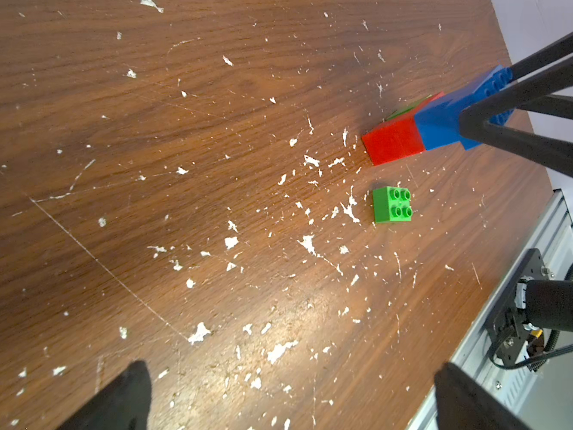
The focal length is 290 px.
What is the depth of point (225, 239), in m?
0.207
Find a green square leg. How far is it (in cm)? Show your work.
Location: (390, 198)
Edges: (374, 205), (410, 203)
Apparent size = √((410 - 374)² + (205 - 203)²) = 36 px
Actual size ≈ 3.7 cm
Depth = focal length × actual size / apparent size = 290 × 3.7 / 36 = 29.8 cm
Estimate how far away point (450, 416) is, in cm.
8.0
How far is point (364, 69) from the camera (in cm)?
32.1
